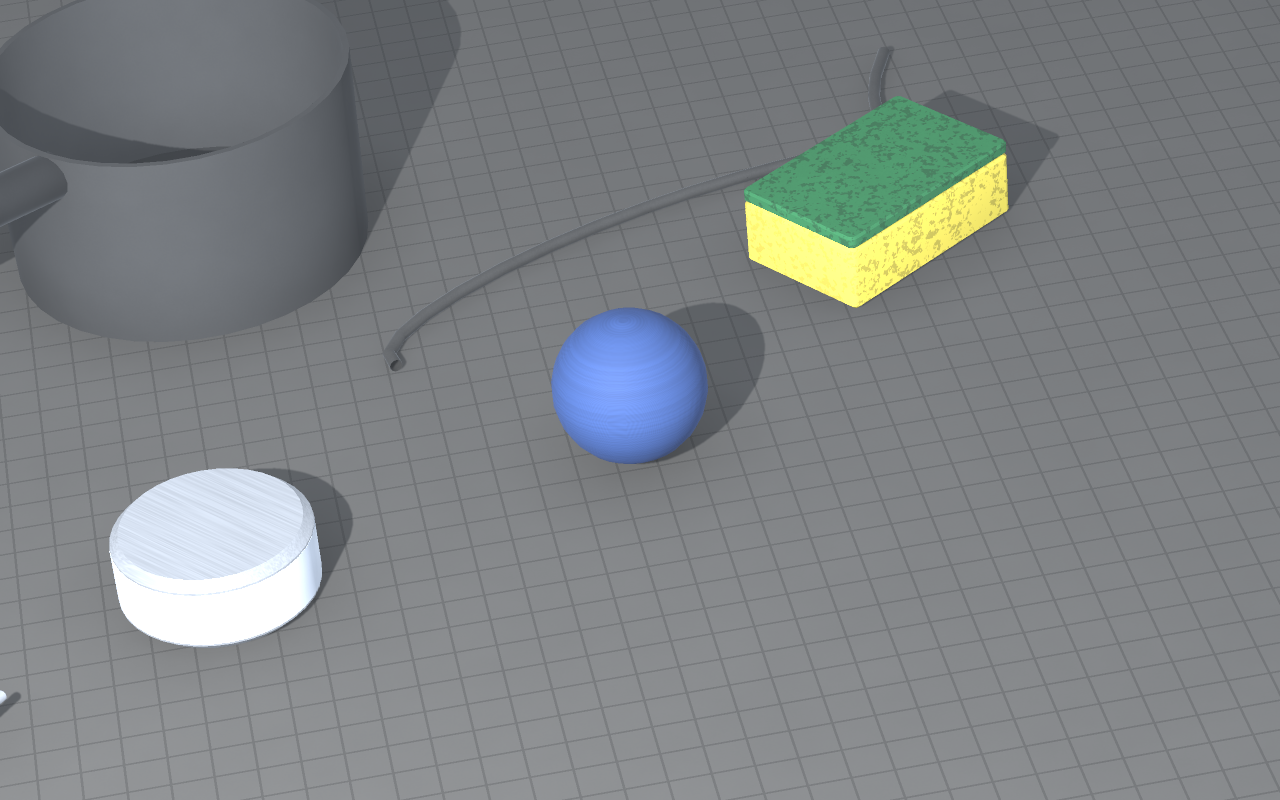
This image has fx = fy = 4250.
To grasp the ball, what opening width is needed?
(a) 0.04 m
(b) 0.02 m
(c) 0.07 m
c
Can I get the width of the can?
(a) 0.04 m
(b) 0.08 m
b
What's your best estimate of how long the sponge is?
(a) 0.12 m
(b) 0.02 m
(c) 0.06 m
(d) 0.04 m
a
